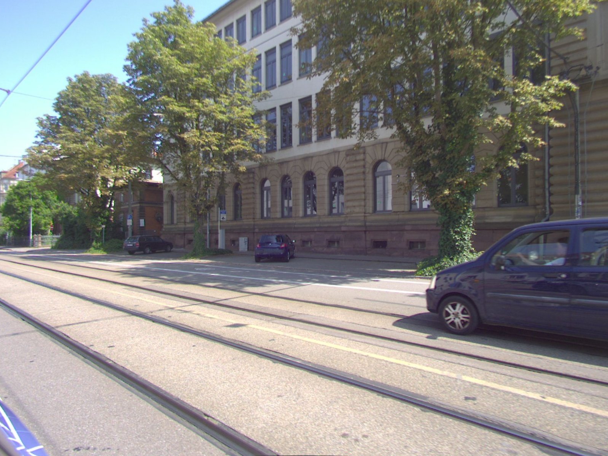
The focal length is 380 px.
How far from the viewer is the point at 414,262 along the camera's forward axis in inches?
687

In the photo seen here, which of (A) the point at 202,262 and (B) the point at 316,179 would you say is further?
(B) the point at 316,179

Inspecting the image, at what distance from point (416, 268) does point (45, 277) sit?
13019 millimetres

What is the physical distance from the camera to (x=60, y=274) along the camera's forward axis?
1329cm

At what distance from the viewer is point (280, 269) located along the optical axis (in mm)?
15065

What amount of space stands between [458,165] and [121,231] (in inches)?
1774

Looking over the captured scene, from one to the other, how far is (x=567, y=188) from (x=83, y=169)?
3218 centimetres

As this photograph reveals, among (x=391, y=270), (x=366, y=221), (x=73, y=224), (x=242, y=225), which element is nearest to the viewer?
(x=391, y=270)

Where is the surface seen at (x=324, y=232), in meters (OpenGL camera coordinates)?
(1.32, -0.26, -23.94)

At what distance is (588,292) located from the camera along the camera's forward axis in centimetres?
442

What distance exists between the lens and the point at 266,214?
2832 cm

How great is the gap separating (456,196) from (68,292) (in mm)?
11356

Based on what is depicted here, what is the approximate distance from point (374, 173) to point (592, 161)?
33.7 ft

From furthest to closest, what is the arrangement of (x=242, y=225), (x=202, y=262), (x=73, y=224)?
(x=73, y=224) → (x=242, y=225) → (x=202, y=262)

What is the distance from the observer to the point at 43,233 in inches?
2106

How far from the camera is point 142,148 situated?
927 inches

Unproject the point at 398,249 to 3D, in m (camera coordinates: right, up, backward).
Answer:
(5.06, -1.13, -20.32)

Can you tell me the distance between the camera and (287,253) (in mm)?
19497

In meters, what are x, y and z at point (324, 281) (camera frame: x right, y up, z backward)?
(0.60, -1.52, -11.04)

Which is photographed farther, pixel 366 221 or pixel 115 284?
pixel 366 221

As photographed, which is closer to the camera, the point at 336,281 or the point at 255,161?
the point at 336,281

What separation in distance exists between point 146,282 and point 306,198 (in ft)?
52.2

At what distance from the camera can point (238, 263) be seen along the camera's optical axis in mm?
18837
